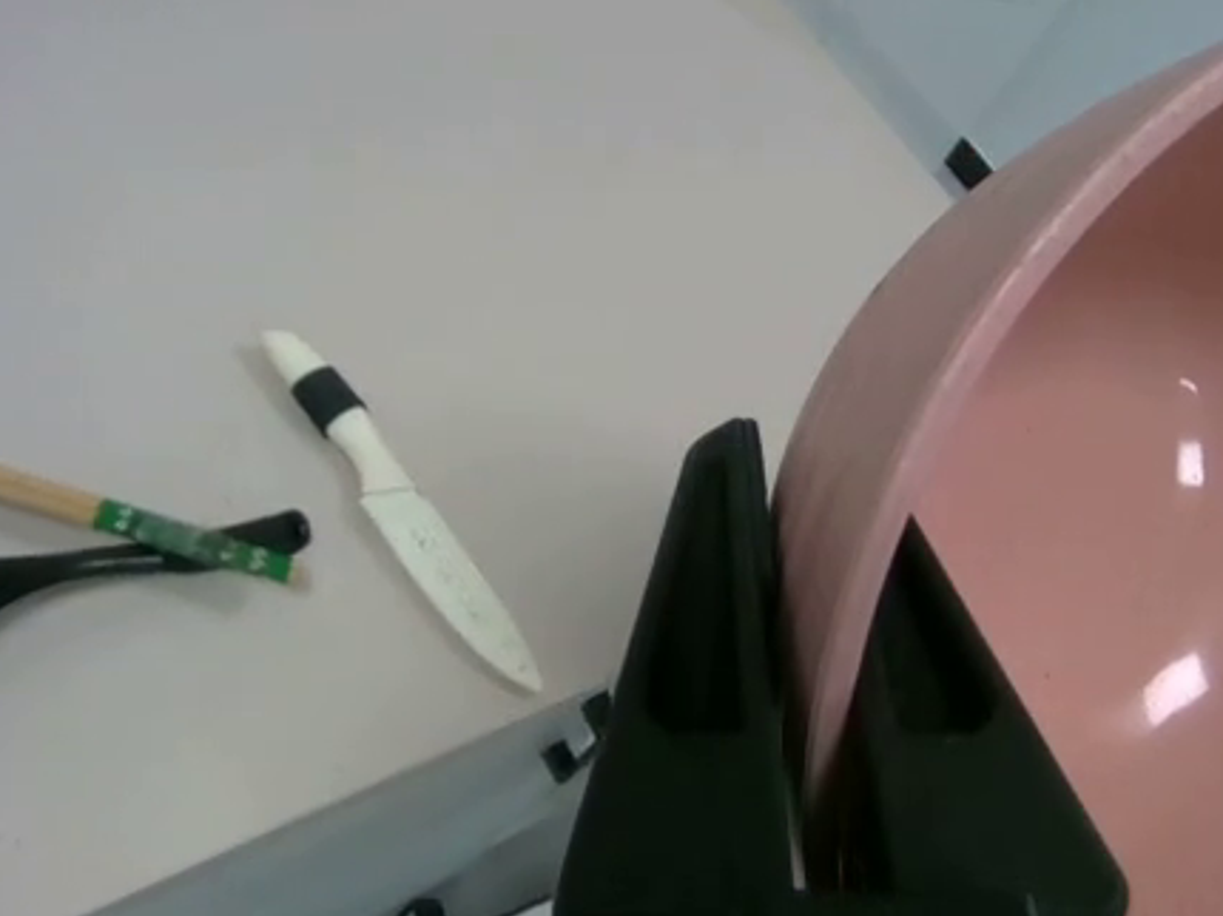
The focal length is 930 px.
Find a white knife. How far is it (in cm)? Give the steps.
Position in the image: (430, 556)
Edge pixels: (275, 330), (526, 689)
Size in the image = sqrt((526 - 275)**2 + (689 - 330)**2) = 438 px
True size ~ 19.9 cm
Distance = focal length * true size / size in the image = 930 * 19.9 / 438 = 42.3 cm
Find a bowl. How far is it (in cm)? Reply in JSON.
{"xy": [1221, 385], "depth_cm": 16.2}
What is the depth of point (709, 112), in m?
0.71
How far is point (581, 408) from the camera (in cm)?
48.6
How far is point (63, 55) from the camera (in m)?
0.47
